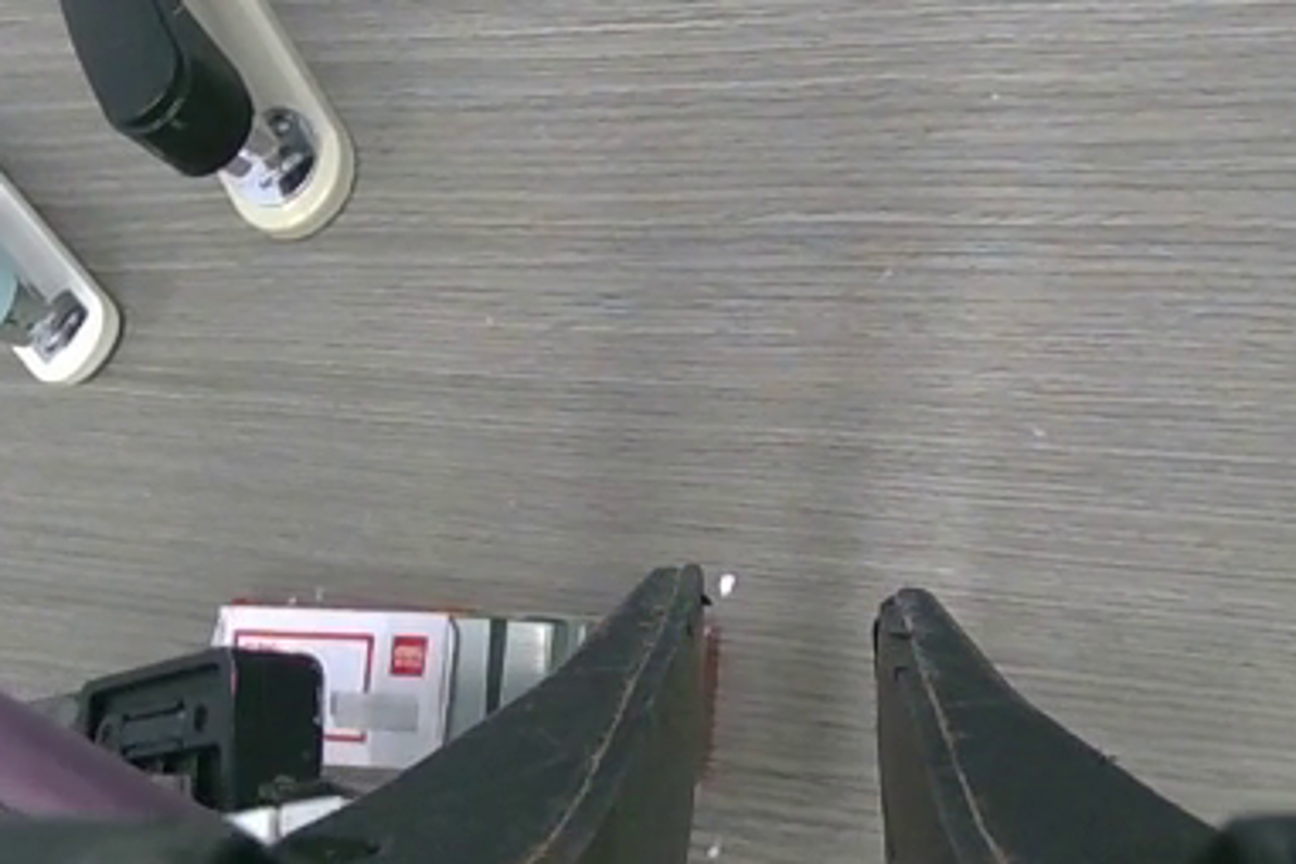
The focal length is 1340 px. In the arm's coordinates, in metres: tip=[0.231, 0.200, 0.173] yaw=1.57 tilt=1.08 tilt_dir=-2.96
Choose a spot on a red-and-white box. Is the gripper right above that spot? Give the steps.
Red-and-white box: at (382, 658)
Where the gripper would land: (1019, 654)
Gap right in the image ≈ -0.155 m
Gap up in the image ≈ -0.001 m
Image right, in the arm's axes = (cos(yaw), sin(yaw)) = (cos(1.57), sin(1.57)) = (0.001, 1.000)
Image up, in the arm's axes = (-sin(yaw), cos(yaw)) = (-1.000, 0.001)
Move = gap right × image right + gap up × image up = -0.155 × (0.001, 1.000) + (-0.001) × (-1.000, 0.001) = (0.001, -0.155) m
Goal = tip + move = (0.231, 0.200) + (0.001, -0.155) = (0.232, 0.045) m
Length of the move = √(0.001² + (-0.155)²) = 0.155 m
Lined up (within 0.02 m)? 0.155 ≥ 0.02, so no
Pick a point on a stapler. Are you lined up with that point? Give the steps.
Stapler: at (185, 56)
Where the gripper would land: (1019, 654)
Gap right in the image ≈ -0.185 m
Gap up in the image ≈ 0.140 m
Image right, in the arm's axes = (cos(yaw), sin(yaw)) = (cos(1.57), sin(1.57)) = (0.001, 1.000)
Image up, in the arm's axes = (-sin(yaw), cos(yaw)) = (-1.000, 0.001)
Move = gap right × image right + gap up × image up = -0.185 × (0.001, 1.000) + 0.140 × (-1.000, 0.001) = (-0.140, -0.185) m
Goal = tip + move = (0.231, 0.200) + (-0.140, -0.185) = (0.091, 0.015) m
Length of the move = √((-0.140)² + (-0.185)²) = 0.232 m
Lined up (within 0.02 m)? 0.232 ≥ 0.02, so no
